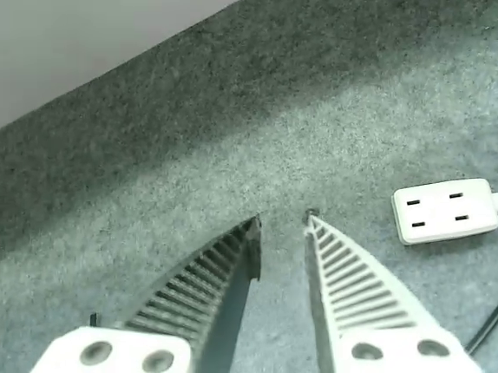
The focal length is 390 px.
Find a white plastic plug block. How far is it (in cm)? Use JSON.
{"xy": [448, 210], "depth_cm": 20.4}
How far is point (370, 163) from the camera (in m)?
0.243
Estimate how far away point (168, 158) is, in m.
0.289
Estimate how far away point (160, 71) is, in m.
0.310
